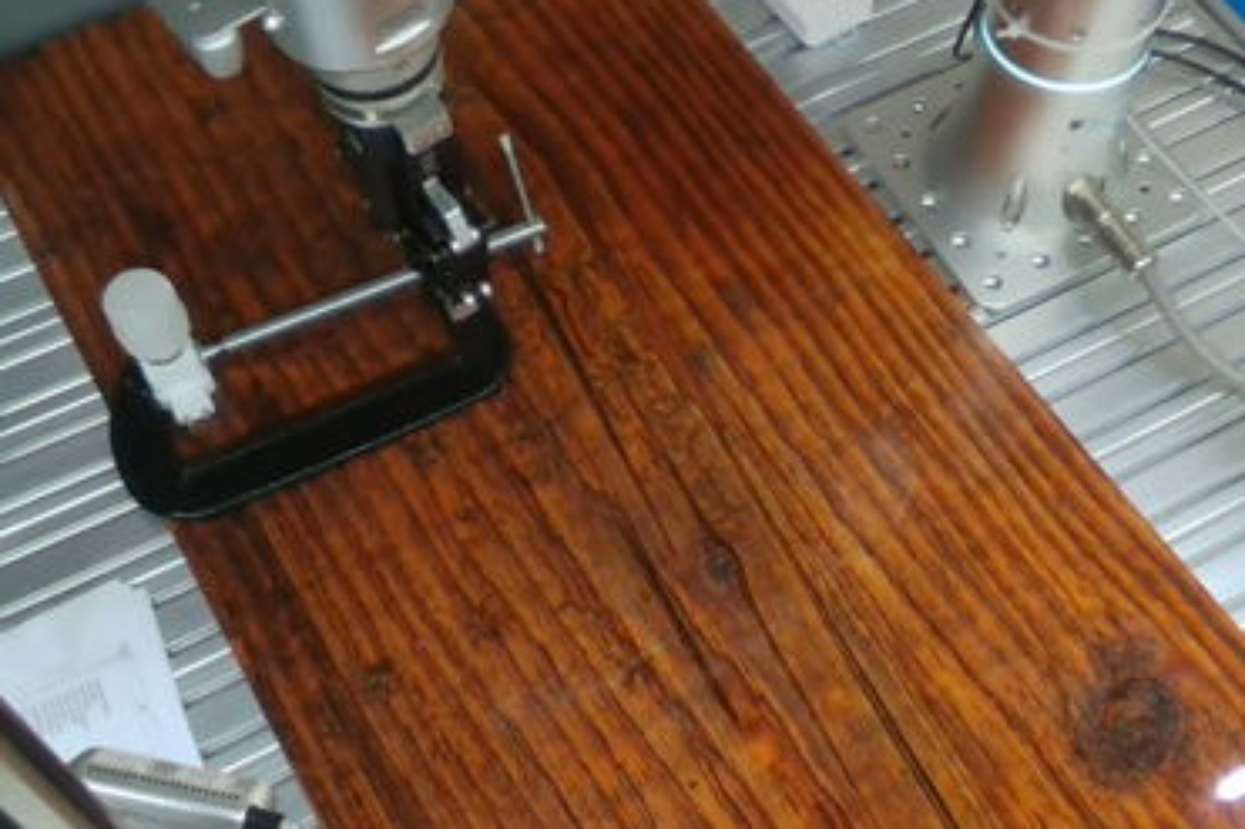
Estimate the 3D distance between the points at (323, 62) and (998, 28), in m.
0.537
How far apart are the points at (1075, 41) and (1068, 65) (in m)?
0.023
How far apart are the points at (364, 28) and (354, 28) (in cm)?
0.5
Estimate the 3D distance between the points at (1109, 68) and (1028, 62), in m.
0.056
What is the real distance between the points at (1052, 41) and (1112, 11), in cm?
4.8
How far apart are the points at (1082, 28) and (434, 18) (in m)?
0.490
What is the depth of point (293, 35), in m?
0.753
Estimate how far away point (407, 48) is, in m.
0.768
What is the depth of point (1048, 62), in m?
1.089
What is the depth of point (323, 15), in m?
0.733
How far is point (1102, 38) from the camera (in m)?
1.063
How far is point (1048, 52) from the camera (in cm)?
108.2
